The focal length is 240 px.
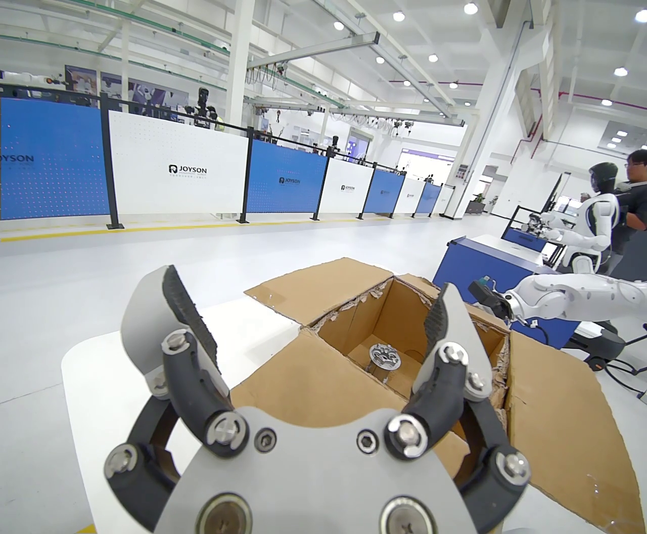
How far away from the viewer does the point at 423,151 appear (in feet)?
26.384

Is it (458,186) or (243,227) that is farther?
(458,186)

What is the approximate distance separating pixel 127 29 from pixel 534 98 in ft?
41.546

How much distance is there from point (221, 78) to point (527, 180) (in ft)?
37.488

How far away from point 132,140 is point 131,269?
1.256 metres

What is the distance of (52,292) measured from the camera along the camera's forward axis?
1352mm

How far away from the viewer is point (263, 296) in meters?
0.339

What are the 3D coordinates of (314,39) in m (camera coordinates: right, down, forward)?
(-0.007, -6.420, 6.293)

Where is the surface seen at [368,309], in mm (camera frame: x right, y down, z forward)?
(104, 69, 474)

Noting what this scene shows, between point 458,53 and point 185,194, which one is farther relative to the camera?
point 458,53

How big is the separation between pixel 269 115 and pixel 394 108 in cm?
417.2

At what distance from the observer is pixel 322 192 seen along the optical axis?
411.8cm

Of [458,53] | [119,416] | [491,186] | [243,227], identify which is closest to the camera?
[119,416]

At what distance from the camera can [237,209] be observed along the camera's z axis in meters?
3.161

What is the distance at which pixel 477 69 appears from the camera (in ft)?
23.236

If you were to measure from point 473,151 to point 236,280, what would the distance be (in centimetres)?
810.6

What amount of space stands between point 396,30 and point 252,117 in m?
4.894

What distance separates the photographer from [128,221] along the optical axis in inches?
98.35

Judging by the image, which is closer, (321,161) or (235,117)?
(235,117)

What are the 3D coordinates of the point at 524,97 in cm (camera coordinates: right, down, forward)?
(693.9, -583.0, 733.3)

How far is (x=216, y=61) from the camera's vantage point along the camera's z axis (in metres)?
7.163

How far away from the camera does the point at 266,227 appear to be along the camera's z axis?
11.051 feet

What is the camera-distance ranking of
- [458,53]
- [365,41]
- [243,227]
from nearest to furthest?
1. [243,227]
2. [365,41]
3. [458,53]
